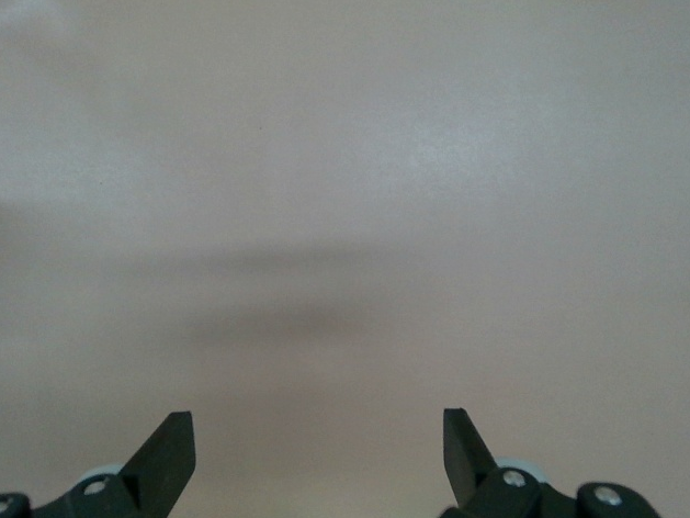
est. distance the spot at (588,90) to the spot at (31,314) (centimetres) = 86.0
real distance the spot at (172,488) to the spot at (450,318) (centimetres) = 51.7
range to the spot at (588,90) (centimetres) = 54.3
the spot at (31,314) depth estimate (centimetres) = 64.9
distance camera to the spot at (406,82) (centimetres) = 55.9
